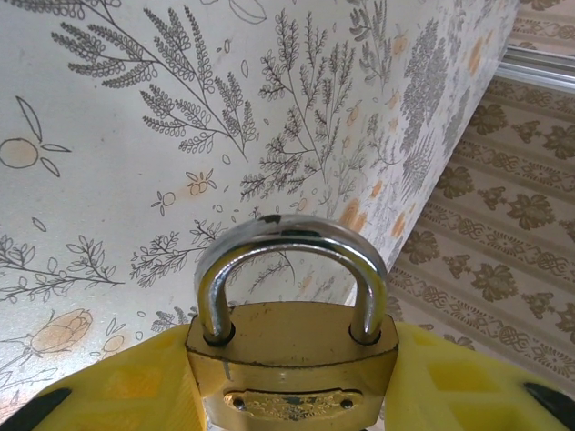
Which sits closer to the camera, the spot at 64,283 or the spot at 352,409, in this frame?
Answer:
the spot at 352,409
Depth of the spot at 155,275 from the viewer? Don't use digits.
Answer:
fifteen centimetres
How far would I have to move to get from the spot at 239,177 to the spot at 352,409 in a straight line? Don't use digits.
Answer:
eleven centimetres
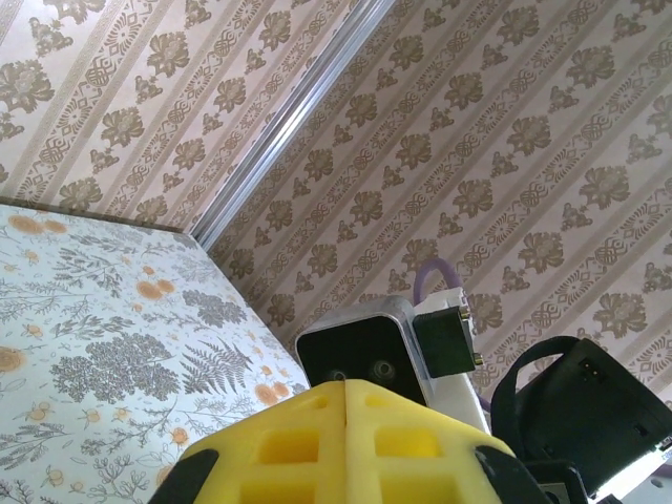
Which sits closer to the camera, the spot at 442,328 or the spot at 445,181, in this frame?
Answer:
the spot at 442,328
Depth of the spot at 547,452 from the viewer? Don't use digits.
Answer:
eighteen centimetres
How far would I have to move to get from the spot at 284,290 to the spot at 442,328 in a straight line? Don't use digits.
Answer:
seventy-one centimetres
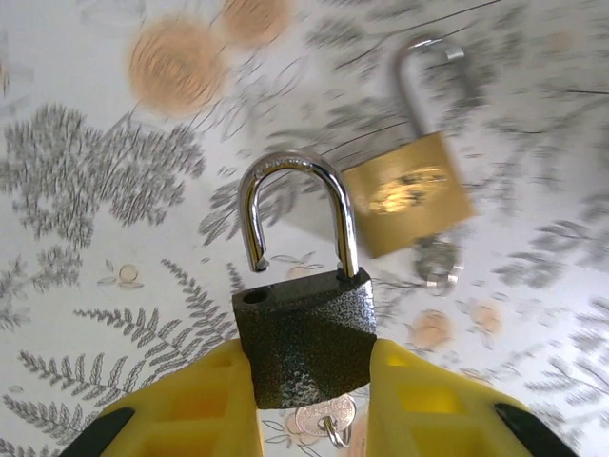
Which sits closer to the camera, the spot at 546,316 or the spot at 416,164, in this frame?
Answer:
the spot at 416,164
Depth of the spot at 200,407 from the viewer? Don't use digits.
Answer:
seven centimetres
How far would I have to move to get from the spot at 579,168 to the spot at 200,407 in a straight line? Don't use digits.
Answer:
nineteen centimetres
